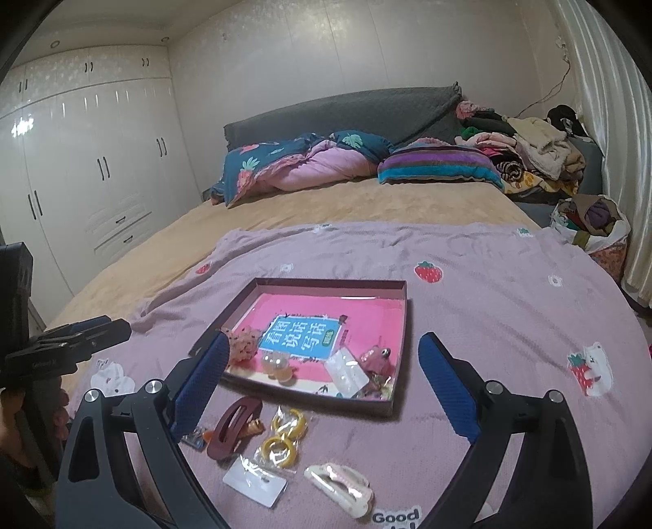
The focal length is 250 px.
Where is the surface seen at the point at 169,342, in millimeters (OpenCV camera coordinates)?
(-311, 151, 421)

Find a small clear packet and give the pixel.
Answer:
[346,372]

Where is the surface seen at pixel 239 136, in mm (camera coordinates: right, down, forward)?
(-815, -1278, 2095)

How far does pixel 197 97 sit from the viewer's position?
2096 mm

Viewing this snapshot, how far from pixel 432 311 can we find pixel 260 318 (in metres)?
0.30

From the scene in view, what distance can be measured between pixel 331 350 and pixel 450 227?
19.18 inches

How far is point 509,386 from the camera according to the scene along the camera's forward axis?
0.719 feet

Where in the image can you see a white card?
(255, 484)

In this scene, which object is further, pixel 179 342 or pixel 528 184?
pixel 528 184

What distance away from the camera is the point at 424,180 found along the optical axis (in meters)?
1.11

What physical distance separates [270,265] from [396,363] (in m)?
0.40

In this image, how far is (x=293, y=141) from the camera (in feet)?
4.47

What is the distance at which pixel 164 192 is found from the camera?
7.427 ft

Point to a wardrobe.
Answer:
[82,162]

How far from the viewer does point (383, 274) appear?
0.49 metres

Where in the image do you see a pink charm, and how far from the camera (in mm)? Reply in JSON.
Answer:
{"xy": [375, 358], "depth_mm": 286}

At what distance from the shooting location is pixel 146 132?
74.17 inches

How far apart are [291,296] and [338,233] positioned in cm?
26.9

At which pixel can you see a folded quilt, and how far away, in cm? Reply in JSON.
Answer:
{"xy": [302, 162], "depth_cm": 131.3}

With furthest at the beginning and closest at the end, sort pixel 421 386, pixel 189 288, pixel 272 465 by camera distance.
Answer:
pixel 189 288 → pixel 421 386 → pixel 272 465

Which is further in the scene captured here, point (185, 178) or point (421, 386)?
point (185, 178)

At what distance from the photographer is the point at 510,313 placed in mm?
311

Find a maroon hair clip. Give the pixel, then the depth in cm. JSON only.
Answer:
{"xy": [232, 423], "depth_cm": 24.2}
